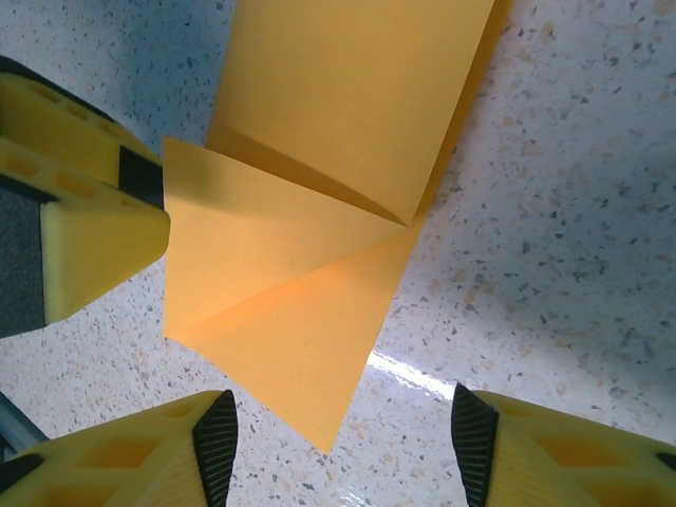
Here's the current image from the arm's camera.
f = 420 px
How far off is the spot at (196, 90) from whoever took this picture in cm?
roughly 17.7 cm
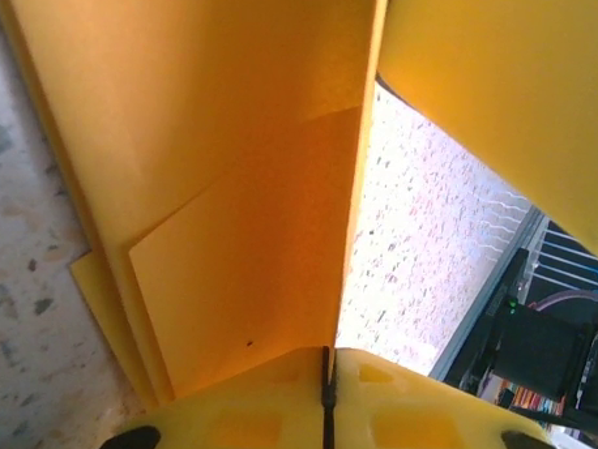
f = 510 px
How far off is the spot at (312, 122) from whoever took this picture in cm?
roughly 8.0 cm
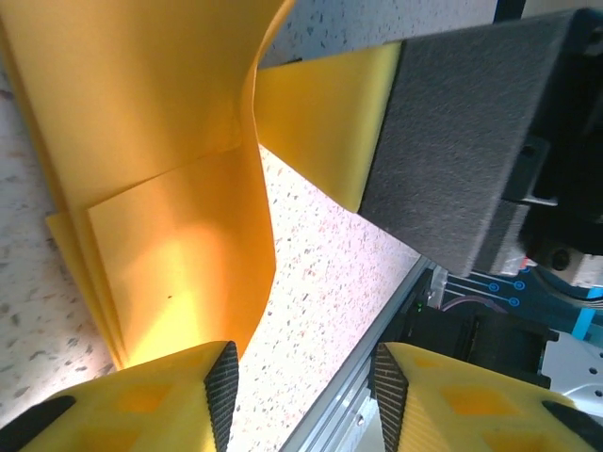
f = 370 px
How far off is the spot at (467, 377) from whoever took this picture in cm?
roughly 7.0 cm
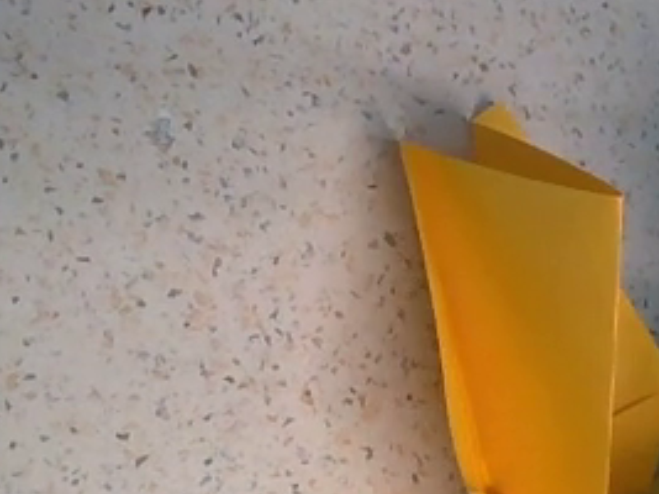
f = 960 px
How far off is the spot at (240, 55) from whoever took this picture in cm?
roughly 26.2 cm
